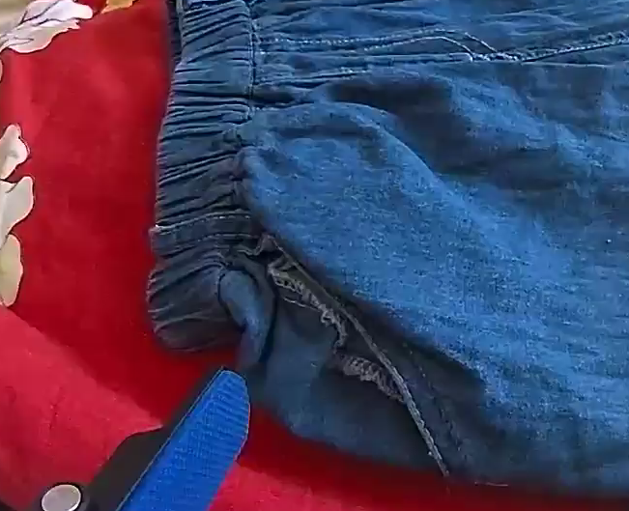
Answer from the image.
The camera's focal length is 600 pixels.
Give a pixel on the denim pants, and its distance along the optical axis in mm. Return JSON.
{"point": [593, 174], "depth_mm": 191}
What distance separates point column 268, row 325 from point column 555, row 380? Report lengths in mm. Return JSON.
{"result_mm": 83}
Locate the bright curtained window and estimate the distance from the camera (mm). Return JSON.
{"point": null, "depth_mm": null}
